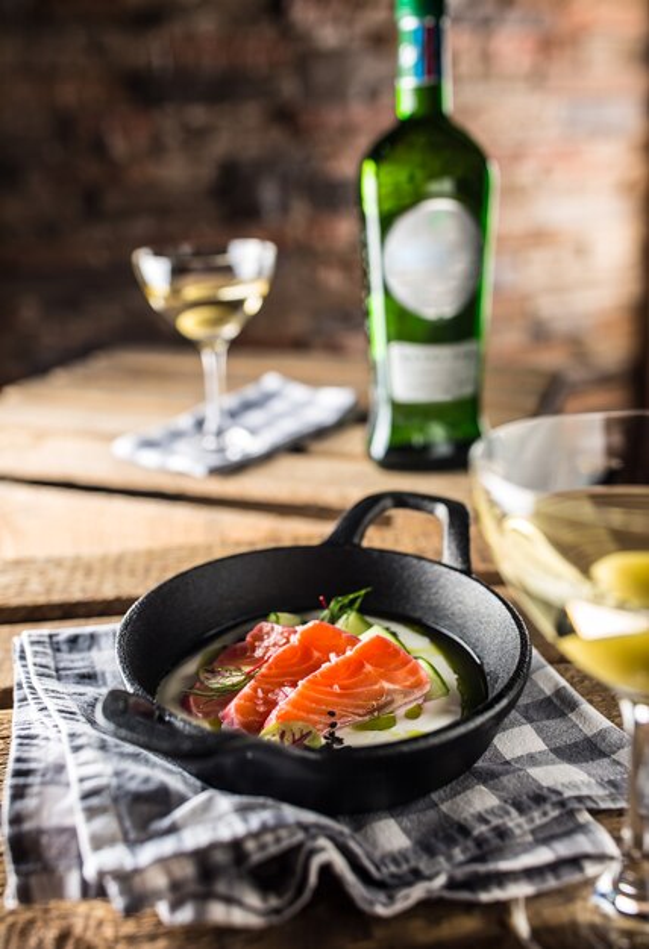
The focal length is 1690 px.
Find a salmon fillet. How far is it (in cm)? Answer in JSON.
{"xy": [285, 673], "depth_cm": 67.2}
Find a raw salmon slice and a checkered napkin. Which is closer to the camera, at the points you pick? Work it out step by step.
Raw salmon slice: pixel (355, 687), depth: about 65.8 cm
Checkered napkin: pixel (250, 413), depth: about 121.4 cm
Comparison: 65.8 < 121.4
Closer: raw salmon slice
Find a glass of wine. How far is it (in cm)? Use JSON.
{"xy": [210, 317], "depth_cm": 110.9}
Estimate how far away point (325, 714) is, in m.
0.648
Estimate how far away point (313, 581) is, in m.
0.777
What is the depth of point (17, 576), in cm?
91.0
